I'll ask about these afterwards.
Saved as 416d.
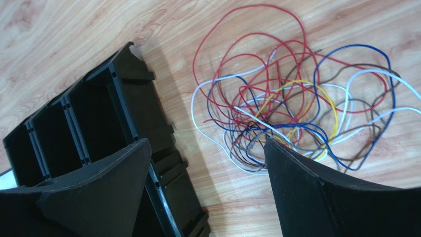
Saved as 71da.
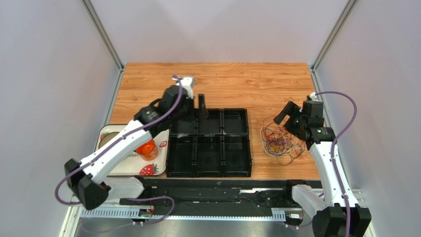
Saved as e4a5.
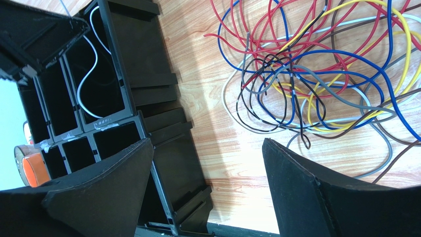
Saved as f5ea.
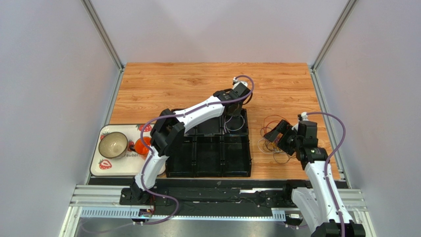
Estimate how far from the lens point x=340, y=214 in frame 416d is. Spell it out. six centimetres
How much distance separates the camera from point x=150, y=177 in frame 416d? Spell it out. twenty-eight centimetres
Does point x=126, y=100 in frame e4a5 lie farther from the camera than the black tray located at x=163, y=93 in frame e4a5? nope
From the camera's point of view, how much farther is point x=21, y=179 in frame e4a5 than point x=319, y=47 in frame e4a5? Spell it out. fifty-two centimetres
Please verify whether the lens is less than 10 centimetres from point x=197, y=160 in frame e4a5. nope
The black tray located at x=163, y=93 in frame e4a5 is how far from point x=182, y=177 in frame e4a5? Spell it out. ten centimetres
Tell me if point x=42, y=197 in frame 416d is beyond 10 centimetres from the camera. nope
